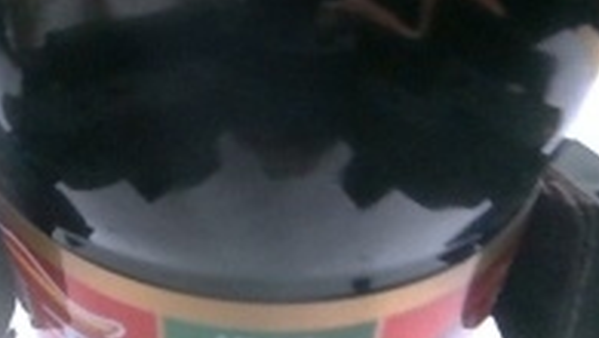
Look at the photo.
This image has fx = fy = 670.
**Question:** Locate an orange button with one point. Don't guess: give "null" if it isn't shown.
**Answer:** null

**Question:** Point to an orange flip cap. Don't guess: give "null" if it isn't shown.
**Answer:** null

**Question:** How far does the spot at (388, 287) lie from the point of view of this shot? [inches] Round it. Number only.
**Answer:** 2

